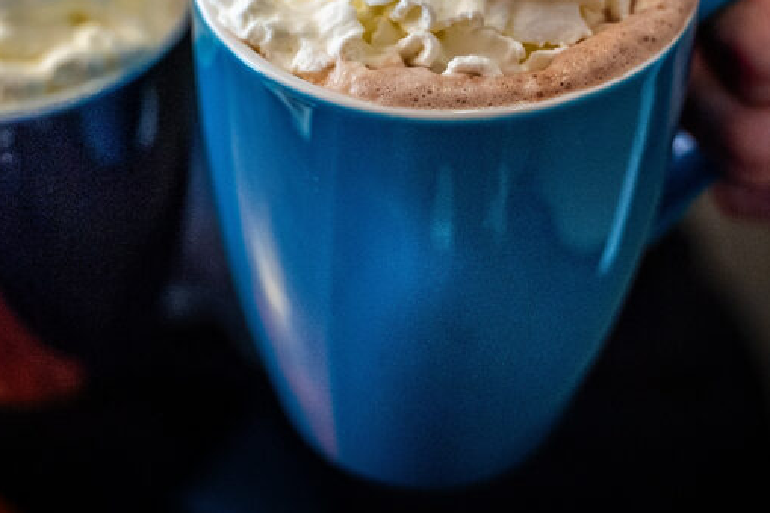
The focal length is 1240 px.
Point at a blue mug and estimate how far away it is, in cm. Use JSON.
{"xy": [437, 247], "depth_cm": 22.5}
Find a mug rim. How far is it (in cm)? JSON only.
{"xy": [406, 114], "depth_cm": 21.0}
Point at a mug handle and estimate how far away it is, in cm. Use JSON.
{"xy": [686, 149], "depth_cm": 27.8}
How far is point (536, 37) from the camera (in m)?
0.225
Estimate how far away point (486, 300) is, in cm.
23.5
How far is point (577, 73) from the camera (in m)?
0.216
